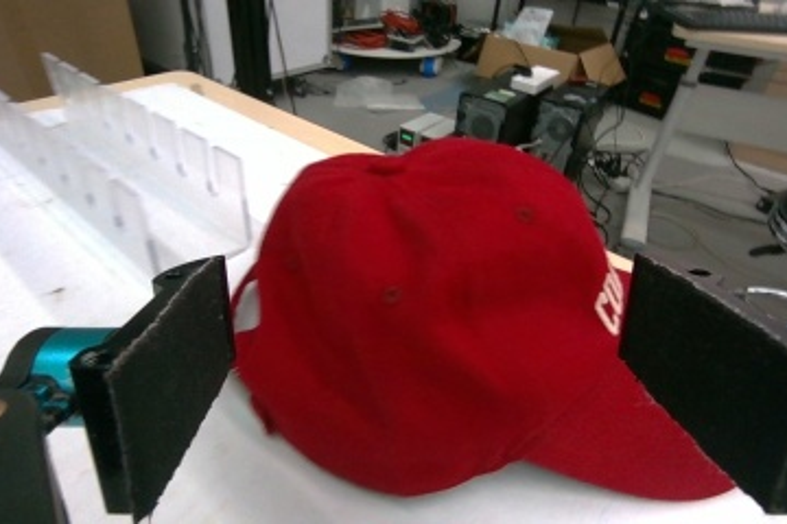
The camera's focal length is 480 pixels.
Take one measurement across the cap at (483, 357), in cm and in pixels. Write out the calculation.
Actual size ~ 14.0 cm
Opposite edges: (481, 474), (487, 142)
Size in pixels = sqrt((487 - 481)**2 + (474 - 142)**2) = 332 px
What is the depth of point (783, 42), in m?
0.98
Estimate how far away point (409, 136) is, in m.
1.84
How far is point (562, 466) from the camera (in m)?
0.20
